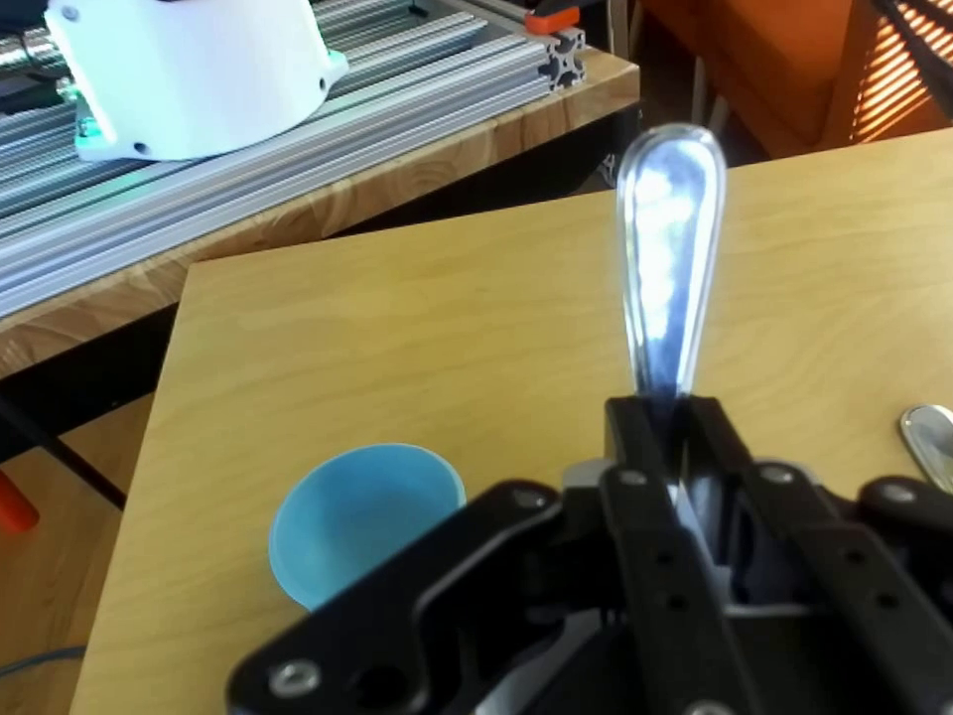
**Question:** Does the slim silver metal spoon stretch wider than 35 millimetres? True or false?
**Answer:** False.

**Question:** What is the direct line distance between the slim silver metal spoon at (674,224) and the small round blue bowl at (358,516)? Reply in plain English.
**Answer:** About 182 millimetres apart.

